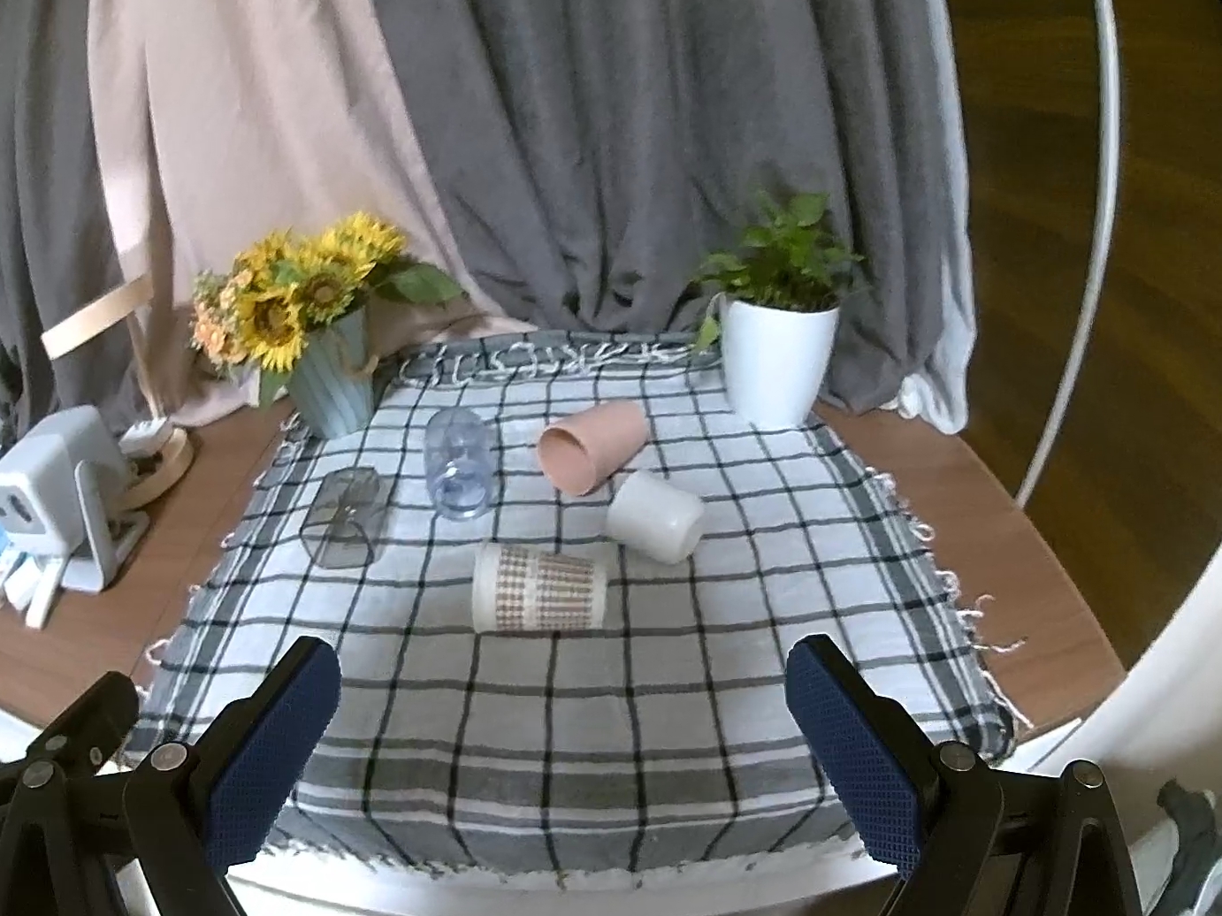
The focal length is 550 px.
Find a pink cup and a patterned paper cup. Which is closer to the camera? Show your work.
Pink cup: pixel (593, 445), depth ≈ 50.2 cm
Patterned paper cup: pixel (538, 589), depth ≈ 37.6 cm
Depths: 37.6 < 50.2
Closer: patterned paper cup
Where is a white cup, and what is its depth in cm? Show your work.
Pixel: (657, 515)
Edge pixels: (614, 498), (699, 538)
Span in pixels = √((699 − 614)² + (538 − 498)²) = 94 px
Actual span ≈ 7.7 cm
Distance = focal length × actual span / span in pixels = 550 × 7.7 / 94 = 45.1 cm
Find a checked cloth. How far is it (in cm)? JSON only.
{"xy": [553, 717], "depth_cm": 34.8}
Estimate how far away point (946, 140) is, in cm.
41.7
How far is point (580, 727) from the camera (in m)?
0.34
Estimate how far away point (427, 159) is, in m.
0.63
